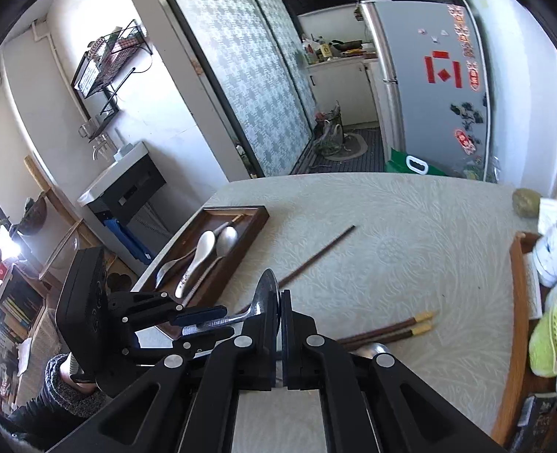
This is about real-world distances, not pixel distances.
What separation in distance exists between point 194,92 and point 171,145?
25.8 cm

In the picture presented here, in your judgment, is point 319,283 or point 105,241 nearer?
point 319,283

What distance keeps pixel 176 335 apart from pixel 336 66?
85.56 inches

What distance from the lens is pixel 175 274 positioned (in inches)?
15.39

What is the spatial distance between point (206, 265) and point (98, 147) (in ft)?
3.537

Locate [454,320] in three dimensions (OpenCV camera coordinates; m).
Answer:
(0.193, 0.100, 0.174)

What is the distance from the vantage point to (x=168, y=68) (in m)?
0.580

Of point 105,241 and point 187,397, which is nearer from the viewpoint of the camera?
point 187,397

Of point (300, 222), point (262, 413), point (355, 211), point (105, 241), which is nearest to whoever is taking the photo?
point (262, 413)

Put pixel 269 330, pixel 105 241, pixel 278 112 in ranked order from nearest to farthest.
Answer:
pixel 269 330, pixel 105 241, pixel 278 112

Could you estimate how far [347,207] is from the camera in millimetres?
372

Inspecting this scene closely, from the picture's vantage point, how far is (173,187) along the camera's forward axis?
1064 millimetres

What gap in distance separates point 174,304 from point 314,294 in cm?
17.0

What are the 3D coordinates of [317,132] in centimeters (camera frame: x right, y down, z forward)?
(33.8, -82.8, 185.1)

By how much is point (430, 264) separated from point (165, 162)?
107.1 cm

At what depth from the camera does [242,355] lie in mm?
71

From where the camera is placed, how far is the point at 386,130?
3.566 feet

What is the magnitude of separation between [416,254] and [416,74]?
0.671 m

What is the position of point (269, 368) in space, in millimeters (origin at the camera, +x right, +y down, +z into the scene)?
(-3, 50, 68)

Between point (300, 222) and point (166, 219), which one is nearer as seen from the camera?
point (300, 222)

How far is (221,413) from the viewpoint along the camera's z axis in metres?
0.044

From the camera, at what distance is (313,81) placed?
1778 millimetres

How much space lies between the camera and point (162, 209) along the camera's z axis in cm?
126.2
